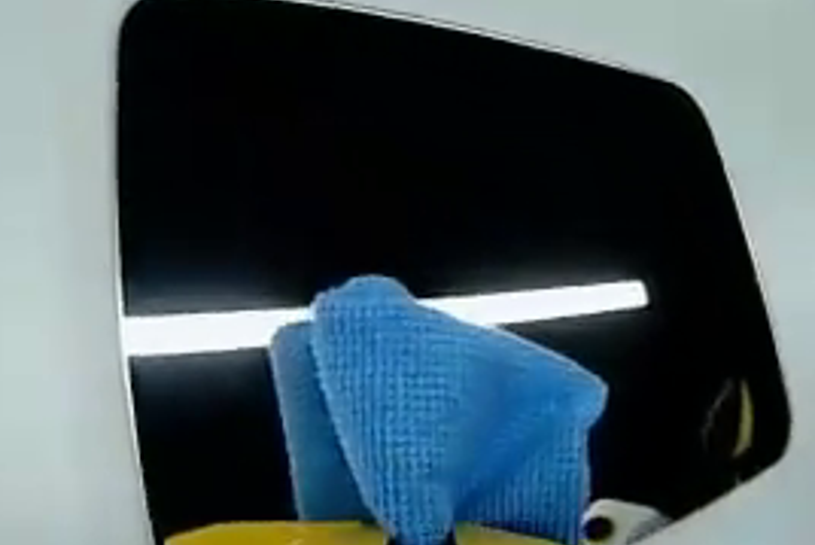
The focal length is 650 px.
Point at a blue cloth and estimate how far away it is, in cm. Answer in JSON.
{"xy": [427, 421], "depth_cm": 11.8}
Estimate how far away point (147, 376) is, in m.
0.12
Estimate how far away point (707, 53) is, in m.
0.29
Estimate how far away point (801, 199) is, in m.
0.30
